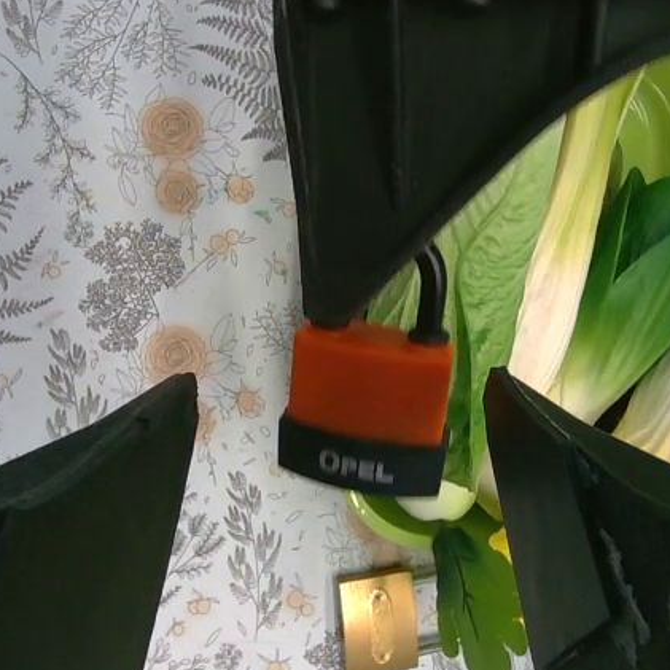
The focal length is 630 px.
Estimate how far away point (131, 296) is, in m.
0.392
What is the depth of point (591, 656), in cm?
8.7
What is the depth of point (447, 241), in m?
0.294
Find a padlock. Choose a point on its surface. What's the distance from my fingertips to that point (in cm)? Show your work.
Where the fingertips would meet: pixel (341, 386), depth: about 14.9 cm
Padlock: pixel (368, 395), depth: about 15.8 cm
Ahead = object depth - fingertip depth = 15.8 - 14.9 = 0.9 cm
Right of the fingertips: about 0.7 cm
Down from the fingertips: about 0.3 cm
Straight-line distance = sqrt(ahead^2 + right^2 + down^2) = sqrt(0.9^2 + 0.7^2 + 0.3^2) = 1.2 cm
